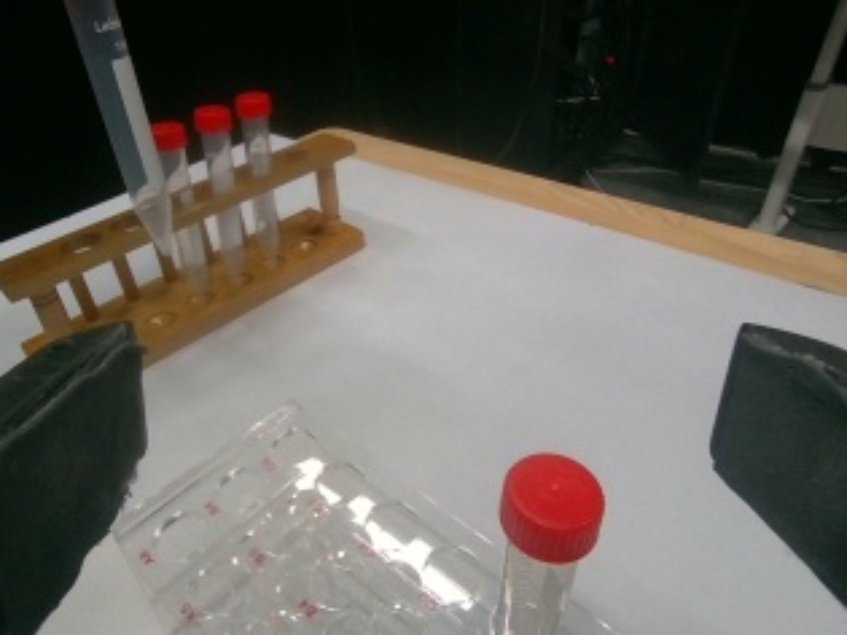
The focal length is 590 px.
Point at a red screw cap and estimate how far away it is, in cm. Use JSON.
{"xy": [552, 507], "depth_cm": 12.0}
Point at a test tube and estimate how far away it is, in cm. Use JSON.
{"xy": [251, 103], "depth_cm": 35.6}
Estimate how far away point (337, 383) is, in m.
0.341
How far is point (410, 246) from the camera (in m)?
0.457
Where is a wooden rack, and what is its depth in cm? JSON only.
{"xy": [176, 318], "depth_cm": 38.0}
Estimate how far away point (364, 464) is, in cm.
20.7
